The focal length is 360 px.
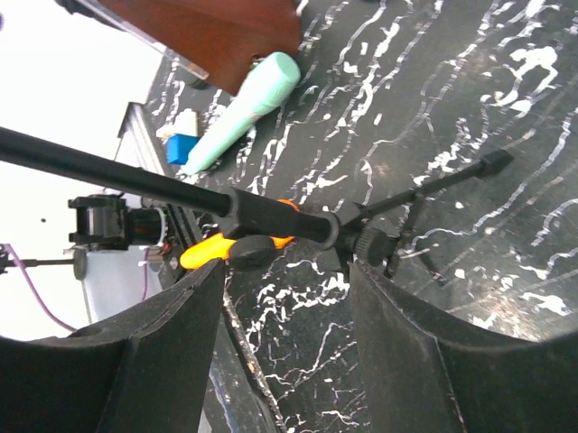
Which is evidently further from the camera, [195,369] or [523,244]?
[523,244]

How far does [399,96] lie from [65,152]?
25.5 cm

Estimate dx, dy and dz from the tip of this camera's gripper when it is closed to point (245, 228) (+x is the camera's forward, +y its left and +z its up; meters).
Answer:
(0.006, 0.018, 0.016)

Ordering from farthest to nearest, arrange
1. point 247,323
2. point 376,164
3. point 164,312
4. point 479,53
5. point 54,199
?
point 54,199
point 247,323
point 376,164
point 479,53
point 164,312

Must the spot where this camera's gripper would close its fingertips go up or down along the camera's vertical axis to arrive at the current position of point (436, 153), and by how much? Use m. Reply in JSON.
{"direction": "up", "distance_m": 0.070}

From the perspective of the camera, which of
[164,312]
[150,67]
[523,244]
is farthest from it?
[150,67]

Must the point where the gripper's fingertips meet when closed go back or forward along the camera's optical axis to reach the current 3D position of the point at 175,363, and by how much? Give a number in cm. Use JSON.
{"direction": "back", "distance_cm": 6.4}

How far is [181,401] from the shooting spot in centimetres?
9.1

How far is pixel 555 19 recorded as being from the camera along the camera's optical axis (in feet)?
0.704

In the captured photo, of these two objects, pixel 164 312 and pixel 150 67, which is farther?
pixel 150 67

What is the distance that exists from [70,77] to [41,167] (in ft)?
2.213

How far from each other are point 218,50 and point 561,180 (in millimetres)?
316

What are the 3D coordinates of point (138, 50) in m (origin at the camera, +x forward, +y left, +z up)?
(0.660, 0.284, 0.320)

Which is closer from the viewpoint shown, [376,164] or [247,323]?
[376,164]

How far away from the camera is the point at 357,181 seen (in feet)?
1.048

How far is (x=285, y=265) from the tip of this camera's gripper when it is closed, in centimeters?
23.8

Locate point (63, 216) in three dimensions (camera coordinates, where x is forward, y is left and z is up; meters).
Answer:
(0.473, 0.304, 0.005)

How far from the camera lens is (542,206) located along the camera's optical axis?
0.217 metres

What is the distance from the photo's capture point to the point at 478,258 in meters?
0.244

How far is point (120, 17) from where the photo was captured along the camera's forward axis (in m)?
0.308

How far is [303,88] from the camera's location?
1.220ft

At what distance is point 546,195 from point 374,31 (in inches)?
7.76

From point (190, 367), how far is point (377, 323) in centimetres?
5.4

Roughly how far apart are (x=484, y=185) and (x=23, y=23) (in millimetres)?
702

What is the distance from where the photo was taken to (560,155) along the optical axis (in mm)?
211

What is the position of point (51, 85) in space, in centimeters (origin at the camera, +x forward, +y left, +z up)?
(64.1, 43.5, 24.7)

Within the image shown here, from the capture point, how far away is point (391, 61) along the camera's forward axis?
296mm
